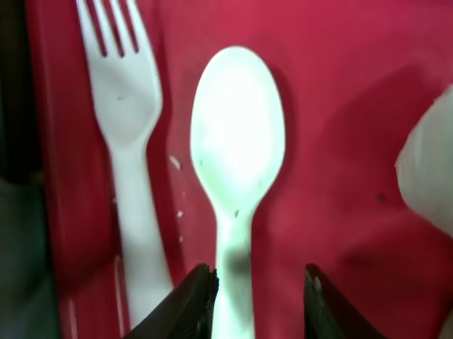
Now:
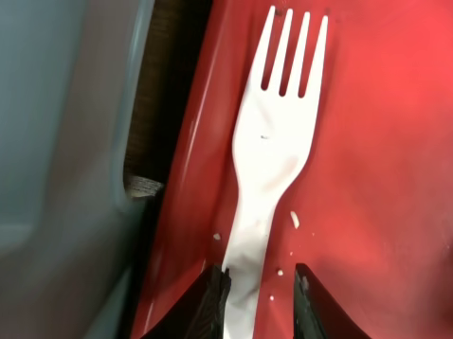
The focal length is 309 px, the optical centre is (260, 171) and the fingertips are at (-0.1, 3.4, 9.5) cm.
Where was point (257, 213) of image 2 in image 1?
[134, 165]
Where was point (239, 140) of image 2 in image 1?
[100, 110]
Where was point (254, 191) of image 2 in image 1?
[124, 148]
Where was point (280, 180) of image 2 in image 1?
[143, 128]
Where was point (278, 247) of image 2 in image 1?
[169, 191]
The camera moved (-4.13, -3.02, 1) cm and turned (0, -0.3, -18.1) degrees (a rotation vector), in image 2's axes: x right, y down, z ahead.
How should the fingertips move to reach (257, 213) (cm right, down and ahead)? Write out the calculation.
In image 1: (134, 165)
Lens distortion: small
Corrected for the turn = (134, 165) rotated by (0, 0.3, 18.1) degrees = (144, 126)
Parallax in x = 144 − 257 = -113 px
Pixels from centre = 144 − 260 = -116 px
Depth = (focal length × move right − pixels from centre × move ahead) ÷ parallax = (309 × (-4.13) − (-116) × 1) ÷ (-113) = (-1276.17 − (-116)) ÷ (-113) = -1160.17 ÷ (-113) = 10.3 cm
Right of the camera = (x − centre x) × depth ÷ focal length = (257 − 260) × 10.3 ÷ 309 = -0.1 cm
Down from the camera = (y − centre y) × depth ÷ focal length = (213 − 171) × 10.3 ÷ 309 = 1.4 cm
From the fingertips = (right, down, depth) − fingertips = (-0.1, 1.4, 10.3) − (-0.1, 3.4, 9.5) = (0.0, -2.0, 0.8) cm
Between the fingers? no
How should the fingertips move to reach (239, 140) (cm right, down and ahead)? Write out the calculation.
In image 1: (100, 110)
Lens distortion: small
Corrected for the turn = (100, 110) rotated by (0, 0.3, 18.1) degrees = (129, 64)
Parallax in x = 129 − 239 = -110 px
Pixels from centre = 129 − 260 = -131 px
Depth = (focal length × move right − pixels from centre × move ahead) ÷ parallax = (309 × (-4.13) − (-131) × 1) ÷ (-110) = (-1276.17 − (-131)) ÷ (-110) = -1145.17 ÷ (-110) = 10.4 cm
Right of the camera = (x − centre x) × depth ÷ focal length = (239 − 260) × 10.4 ÷ 309 = -0.7 cm
Down from the camera = (y − centre y) × depth ÷ focal length = (140 − 171) × 10.4 ÷ 309 = -1.0 cm
From the fingertips = (right, down, depth) − fingertips = (-0.7, -1.0, 10.4) − (-0.1, 3.4, 9.5) = (-0.6, -4.4, 0.9) cm
Between the fingers? no
